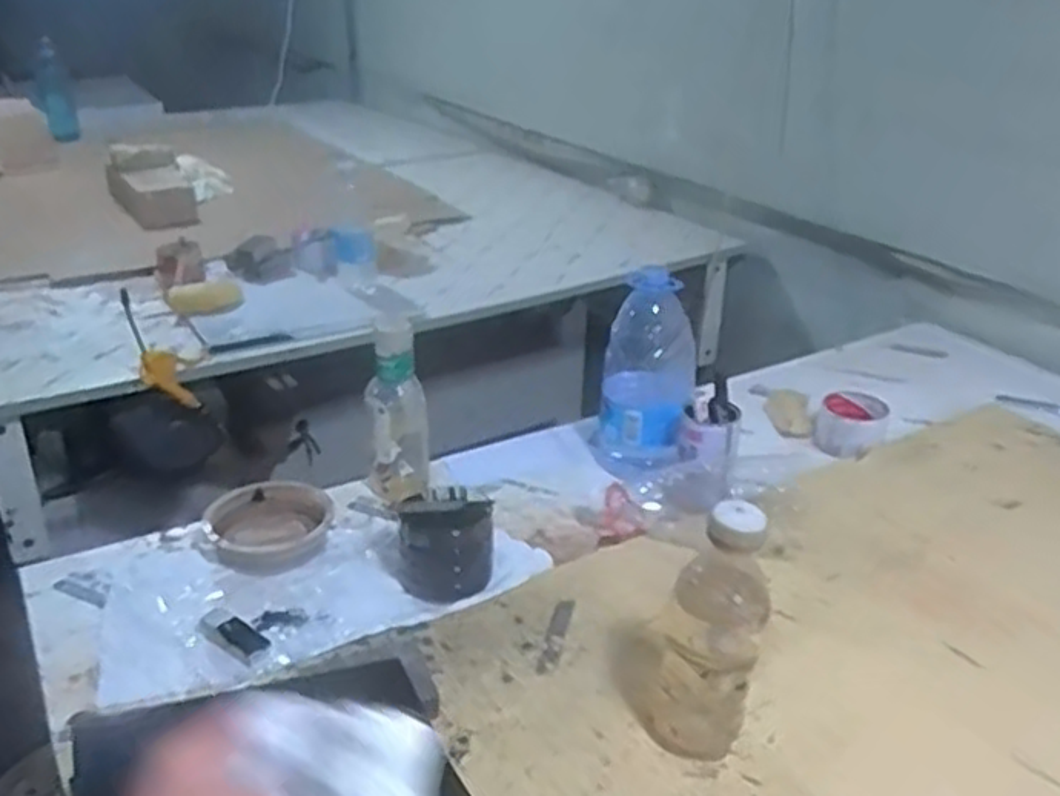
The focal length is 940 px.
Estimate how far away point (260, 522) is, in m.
0.947
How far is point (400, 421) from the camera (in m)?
1.002
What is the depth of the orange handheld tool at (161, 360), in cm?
129.0
